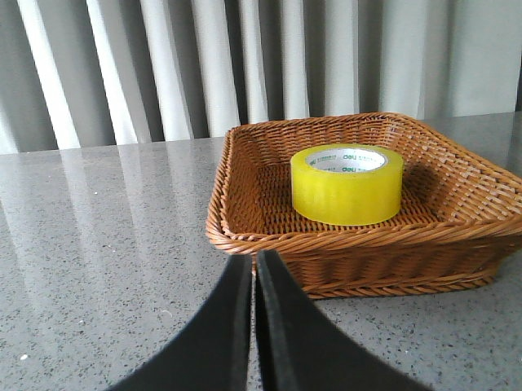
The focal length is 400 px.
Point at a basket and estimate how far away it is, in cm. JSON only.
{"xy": [457, 223], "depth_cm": 26.5}
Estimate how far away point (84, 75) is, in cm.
74.6
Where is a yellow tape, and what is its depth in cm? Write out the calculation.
Pixel: (345, 183)
Edge pixels: (292, 184), (400, 184)
Size in the image = 400 − 292 = 108 px
Actual size ≈ 10.5 cm
Depth = focal length × actual size / size in the image = 400 × 10.5 / 108 = 38.9 cm
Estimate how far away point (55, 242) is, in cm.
42.4
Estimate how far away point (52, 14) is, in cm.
68.6
